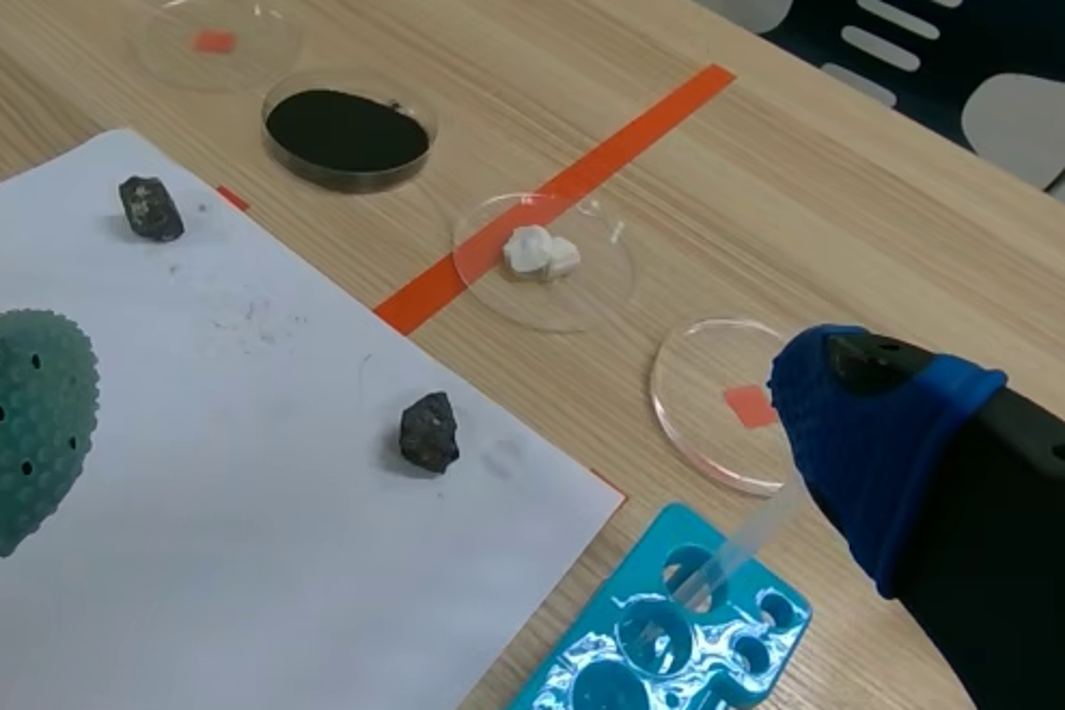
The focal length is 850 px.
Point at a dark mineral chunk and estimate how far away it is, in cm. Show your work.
Location: (427, 424)
Endpoints: (429, 396), (429, 471)
Size in the image = 471 − 396 = 75 px
Physical size ≈ 2.8 cm
Distance = focal length × physical size ÷ size in the image = 850 × 2.8 ÷ 75 = 31.7 cm
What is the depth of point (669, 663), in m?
0.221
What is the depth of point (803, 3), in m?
1.097
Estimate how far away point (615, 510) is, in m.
0.323
